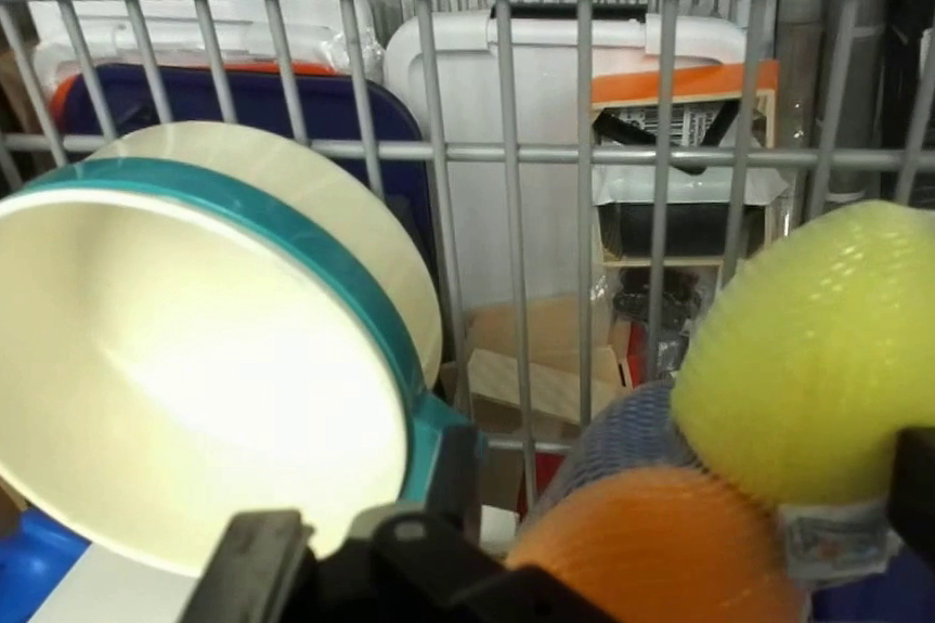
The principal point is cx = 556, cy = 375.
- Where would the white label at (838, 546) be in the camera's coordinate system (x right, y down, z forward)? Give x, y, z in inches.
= (2.3, 1.4, 6.4)
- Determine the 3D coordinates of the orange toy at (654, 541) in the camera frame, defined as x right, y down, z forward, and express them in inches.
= (0.8, 1.3, 6.0)
